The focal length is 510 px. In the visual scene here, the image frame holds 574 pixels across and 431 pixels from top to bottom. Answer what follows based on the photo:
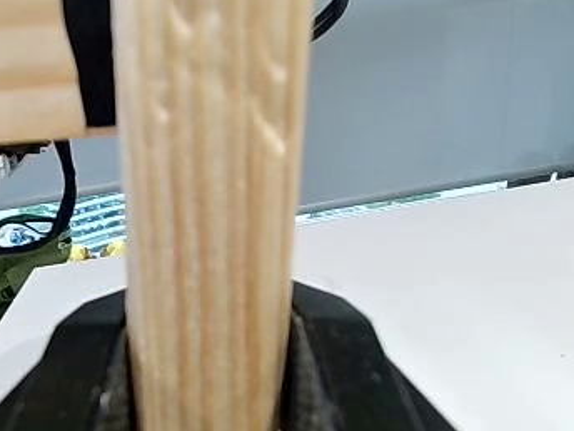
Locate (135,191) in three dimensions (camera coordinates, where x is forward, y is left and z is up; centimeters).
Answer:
(6.7, 2.0, 0.3)

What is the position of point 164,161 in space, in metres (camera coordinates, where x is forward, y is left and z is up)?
(0.065, 0.016, 0.007)

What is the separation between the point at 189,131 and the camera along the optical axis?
65mm

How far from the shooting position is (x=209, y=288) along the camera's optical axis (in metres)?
0.067

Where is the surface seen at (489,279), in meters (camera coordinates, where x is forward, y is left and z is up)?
(0.461, -0.171, -0.057)

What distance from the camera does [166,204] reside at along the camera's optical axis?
0.065m

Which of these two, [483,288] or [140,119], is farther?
[483,288]

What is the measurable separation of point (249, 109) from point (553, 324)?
0.390 meters

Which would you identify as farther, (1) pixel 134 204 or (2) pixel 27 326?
(2) pixel 27 326

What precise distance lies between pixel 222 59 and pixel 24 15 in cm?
3.2

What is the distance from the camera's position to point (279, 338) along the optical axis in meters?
0.072

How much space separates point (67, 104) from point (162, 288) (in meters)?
0.032

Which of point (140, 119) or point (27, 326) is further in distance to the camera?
point (27, 326)

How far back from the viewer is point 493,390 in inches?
13.00

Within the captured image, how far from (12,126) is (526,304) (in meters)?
0.419

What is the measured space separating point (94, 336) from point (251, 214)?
29 mm

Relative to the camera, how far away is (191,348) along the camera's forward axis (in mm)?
68

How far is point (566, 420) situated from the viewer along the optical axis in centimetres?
30.2

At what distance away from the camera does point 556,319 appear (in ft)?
1.305

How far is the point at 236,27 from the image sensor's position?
65mm

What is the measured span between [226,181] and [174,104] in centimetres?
1.2
